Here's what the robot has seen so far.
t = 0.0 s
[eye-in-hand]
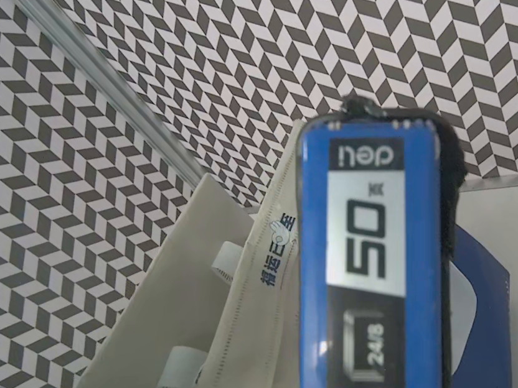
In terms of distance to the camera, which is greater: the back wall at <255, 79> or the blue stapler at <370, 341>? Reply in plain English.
The back wall sits farther back.
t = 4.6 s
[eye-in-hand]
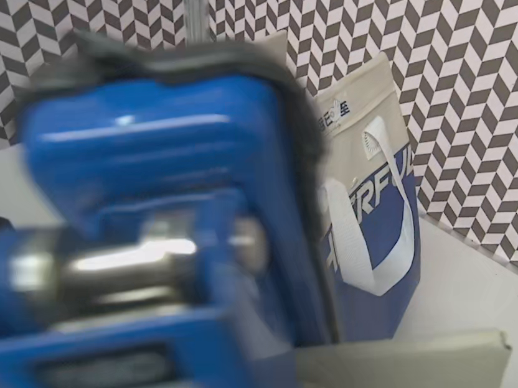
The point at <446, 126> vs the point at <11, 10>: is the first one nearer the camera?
yes
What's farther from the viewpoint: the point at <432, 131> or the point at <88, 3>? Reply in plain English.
The point at <88, 3>.
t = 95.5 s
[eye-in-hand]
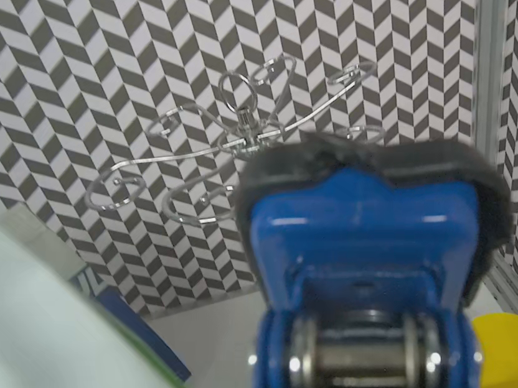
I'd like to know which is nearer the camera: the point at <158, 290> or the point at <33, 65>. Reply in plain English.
Pretty sure it's the point at <33, 65>.
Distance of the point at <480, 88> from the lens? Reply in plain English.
54.4 cm.
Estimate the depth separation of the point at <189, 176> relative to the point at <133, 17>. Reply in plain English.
Estimated 9.9 cm.
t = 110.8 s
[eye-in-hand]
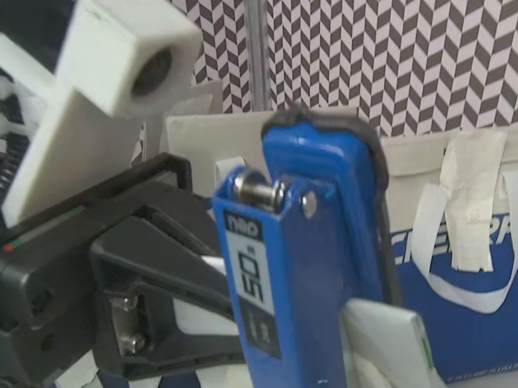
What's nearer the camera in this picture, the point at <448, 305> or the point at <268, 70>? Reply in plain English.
That would be the point at <448, 305>.
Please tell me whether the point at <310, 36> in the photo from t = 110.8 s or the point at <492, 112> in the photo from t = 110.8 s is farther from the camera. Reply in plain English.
The point at <310, 36> in the photo from t = 110.8 s sits farther back.
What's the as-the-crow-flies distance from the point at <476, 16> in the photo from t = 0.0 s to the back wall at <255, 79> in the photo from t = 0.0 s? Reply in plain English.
Around 30.1 cm.
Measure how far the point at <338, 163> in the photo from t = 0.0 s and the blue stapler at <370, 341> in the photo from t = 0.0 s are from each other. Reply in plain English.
The distance is about 2.8 cm.
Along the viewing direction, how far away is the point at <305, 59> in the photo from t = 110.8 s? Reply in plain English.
Maybe 77.3 cm.
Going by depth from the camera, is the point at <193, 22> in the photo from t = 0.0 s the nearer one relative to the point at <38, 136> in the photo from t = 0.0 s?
yes
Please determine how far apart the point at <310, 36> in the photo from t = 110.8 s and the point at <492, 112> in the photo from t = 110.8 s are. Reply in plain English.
Straight line: 34.8 cm.
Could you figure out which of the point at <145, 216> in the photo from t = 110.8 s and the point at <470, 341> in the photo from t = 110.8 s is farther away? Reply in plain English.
Probably the point at <470, 341> in the photo from t = 110.8 s.
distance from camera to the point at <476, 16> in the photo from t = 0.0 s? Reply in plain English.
It's 39.6 cm away.
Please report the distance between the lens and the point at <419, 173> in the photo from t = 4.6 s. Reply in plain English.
60.2 cm from the camera.
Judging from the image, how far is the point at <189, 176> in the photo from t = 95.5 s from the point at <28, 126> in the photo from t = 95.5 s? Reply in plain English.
About 19.6 cm.
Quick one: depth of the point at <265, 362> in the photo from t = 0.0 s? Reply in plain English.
About 23.4 cm.
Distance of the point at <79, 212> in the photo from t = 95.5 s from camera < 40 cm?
no
